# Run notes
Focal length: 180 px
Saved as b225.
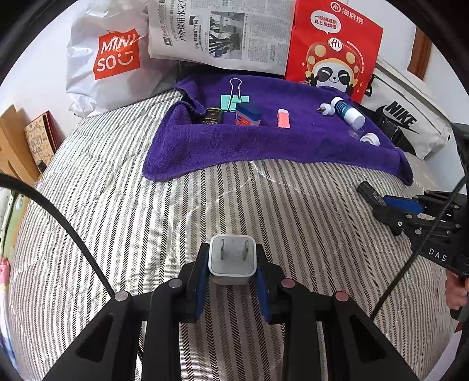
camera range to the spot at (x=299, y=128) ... 23 centimetres
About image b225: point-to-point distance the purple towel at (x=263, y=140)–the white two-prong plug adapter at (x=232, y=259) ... 12 centimetres
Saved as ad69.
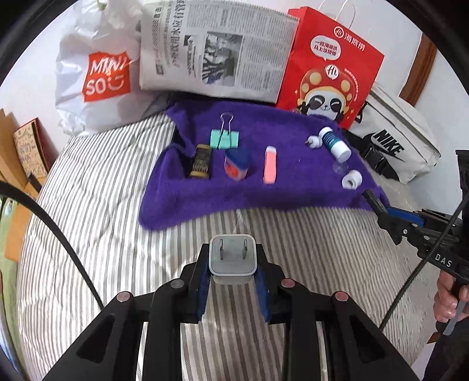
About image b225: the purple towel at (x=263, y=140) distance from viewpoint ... 17 centimetres
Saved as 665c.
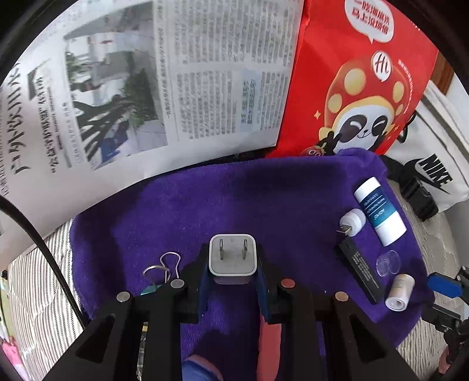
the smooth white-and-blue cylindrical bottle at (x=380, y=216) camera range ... 14 centimetres
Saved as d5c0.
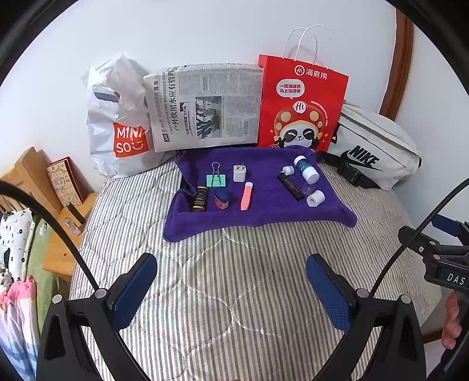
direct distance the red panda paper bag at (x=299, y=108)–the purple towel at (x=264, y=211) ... 28 centimetres
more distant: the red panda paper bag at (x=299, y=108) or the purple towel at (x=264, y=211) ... the red panda paper bag
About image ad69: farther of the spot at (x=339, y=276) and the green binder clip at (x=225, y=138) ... the green binder clip at (x=225, y=138)
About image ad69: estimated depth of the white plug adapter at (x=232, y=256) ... 10 centimetres
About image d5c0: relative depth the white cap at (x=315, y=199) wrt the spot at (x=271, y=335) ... 14 centimetres
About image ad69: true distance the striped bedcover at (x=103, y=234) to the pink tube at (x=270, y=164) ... 23 centimetres
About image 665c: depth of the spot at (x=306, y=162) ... 16 centimetres
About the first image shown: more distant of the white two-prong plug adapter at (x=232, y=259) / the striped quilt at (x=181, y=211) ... the striped quilt
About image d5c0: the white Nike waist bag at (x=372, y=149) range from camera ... 38 centimetres
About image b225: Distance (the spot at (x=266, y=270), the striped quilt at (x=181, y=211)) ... 9 centimetres
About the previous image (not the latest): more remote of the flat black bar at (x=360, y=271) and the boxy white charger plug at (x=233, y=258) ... the flat black bar
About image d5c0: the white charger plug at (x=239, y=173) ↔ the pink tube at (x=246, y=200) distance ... 7 centimetres
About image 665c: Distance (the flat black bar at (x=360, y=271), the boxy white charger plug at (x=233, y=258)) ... 13 centimetres
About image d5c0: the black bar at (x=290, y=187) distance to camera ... 39 centimetres
